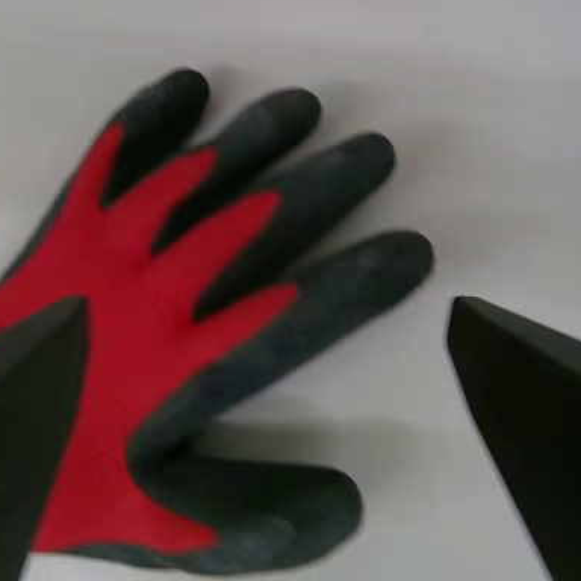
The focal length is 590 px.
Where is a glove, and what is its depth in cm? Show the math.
Pixel: (161, 233)
Edge pixels: (47, 551), (385, 138)
Apparent size = √((385 − 47)² + (551 − 138)²) = 534 px
Physical size ≈ 16.8 cm
Distance = focal length × physical size ÷ apparent size = 590 × 16.8 ÷ 534 = 18.6 cm
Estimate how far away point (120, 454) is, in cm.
18.5
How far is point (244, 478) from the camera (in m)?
0.172
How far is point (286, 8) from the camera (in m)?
0.227
